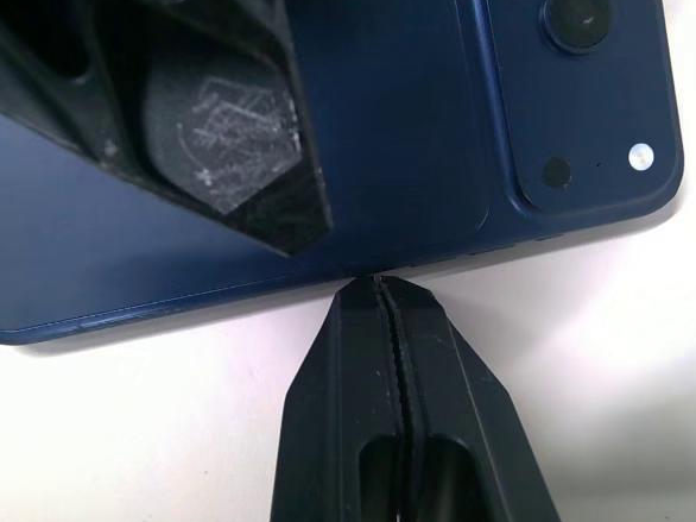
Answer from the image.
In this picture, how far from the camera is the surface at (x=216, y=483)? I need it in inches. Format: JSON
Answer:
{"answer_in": 3.8}
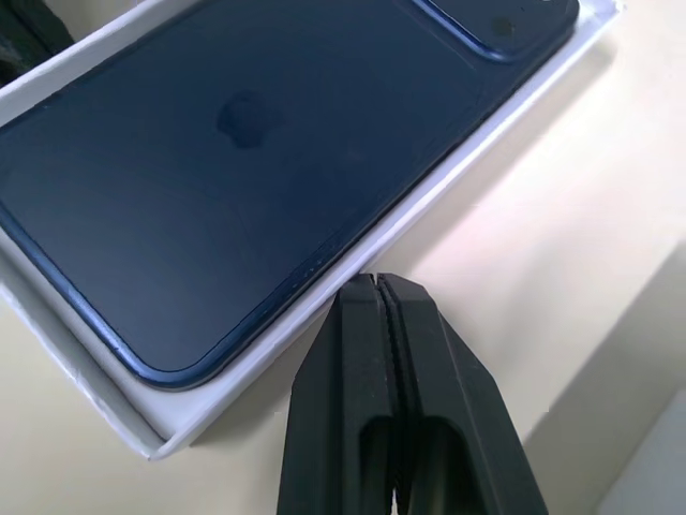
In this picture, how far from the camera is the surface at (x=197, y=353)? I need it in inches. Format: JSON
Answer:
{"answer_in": 3.3}
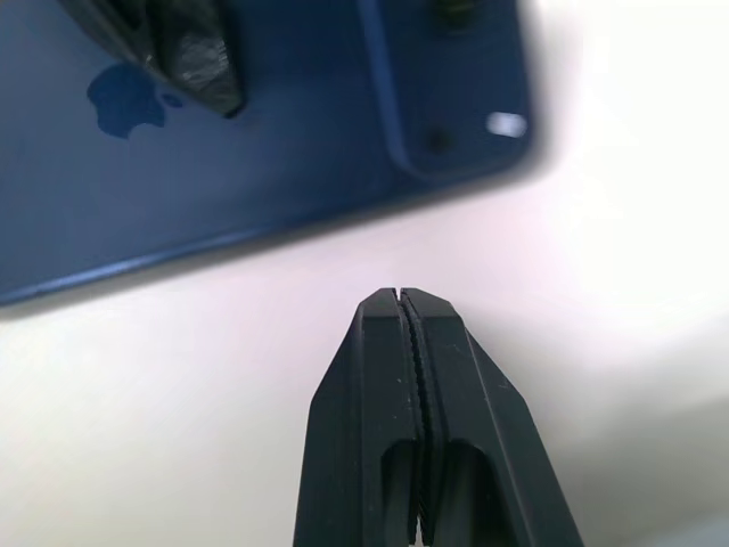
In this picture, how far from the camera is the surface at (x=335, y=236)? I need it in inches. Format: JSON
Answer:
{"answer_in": 4.0}
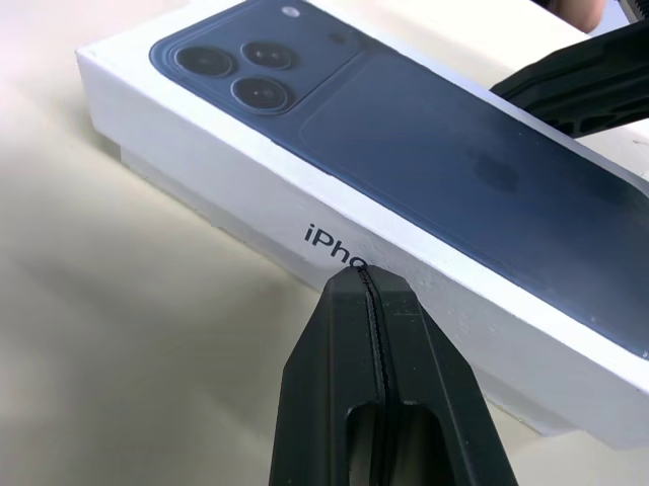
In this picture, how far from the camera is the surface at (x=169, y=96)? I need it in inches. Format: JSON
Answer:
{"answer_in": 3.8}
